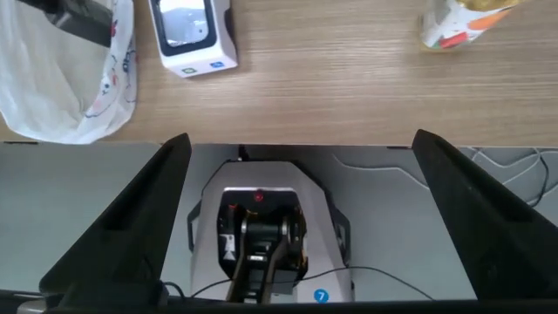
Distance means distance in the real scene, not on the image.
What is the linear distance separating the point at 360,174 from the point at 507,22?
79.0 cm

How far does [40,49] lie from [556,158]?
1.42m

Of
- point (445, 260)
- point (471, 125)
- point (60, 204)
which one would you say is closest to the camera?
point (471, 125)

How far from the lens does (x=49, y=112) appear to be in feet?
1.45

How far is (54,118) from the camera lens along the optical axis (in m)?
0.45

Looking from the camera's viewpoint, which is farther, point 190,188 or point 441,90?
point 190,188

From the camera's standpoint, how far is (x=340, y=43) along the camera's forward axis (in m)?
0.39

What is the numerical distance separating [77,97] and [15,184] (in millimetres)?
1400

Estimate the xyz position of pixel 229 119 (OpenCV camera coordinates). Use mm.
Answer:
(-72, -53, 424)

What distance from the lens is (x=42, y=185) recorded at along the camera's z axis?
1.40 metres

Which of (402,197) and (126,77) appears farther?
(402,197)

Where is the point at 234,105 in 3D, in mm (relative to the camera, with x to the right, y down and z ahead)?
(-64, -75, 421)

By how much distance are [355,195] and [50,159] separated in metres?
1.47

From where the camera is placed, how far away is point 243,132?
1.379 feet

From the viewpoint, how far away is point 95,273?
6.4cm

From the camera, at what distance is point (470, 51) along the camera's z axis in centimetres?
35.3

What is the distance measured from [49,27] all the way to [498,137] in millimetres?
708

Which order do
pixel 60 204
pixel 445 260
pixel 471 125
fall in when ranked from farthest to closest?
pixel 60 204
pixel 445 260
pixel 471 125

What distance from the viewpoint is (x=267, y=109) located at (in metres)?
0.41

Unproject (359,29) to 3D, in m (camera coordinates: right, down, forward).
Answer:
(0.109, -0.169, 0.379)

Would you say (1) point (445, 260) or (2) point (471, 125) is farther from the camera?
(1) point (445, 260)

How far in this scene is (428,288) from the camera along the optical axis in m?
1.05

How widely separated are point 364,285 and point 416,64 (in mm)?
978
